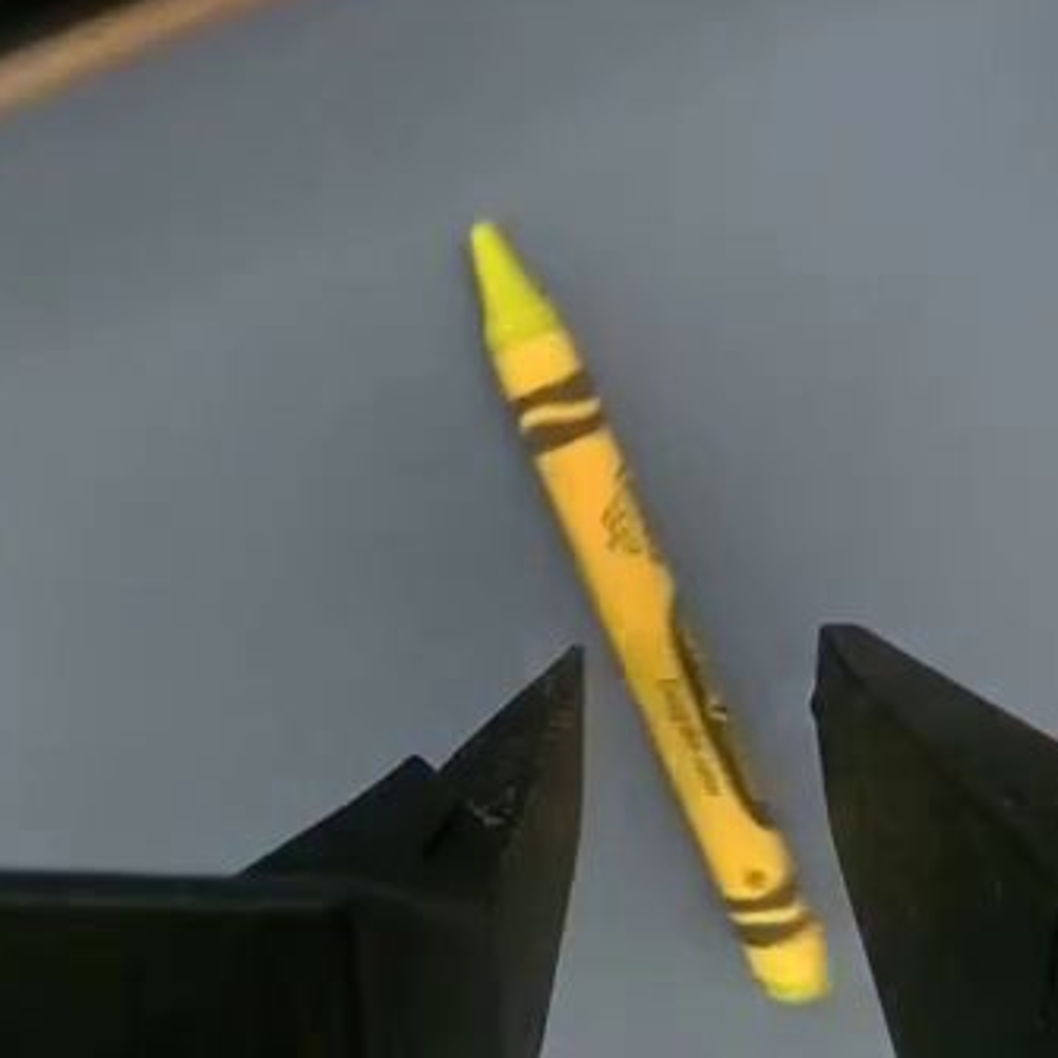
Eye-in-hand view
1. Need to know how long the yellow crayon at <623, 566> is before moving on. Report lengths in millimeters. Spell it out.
ninety-four millimetres
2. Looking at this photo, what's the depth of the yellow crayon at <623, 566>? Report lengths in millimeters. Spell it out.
one hundred ten millimetres
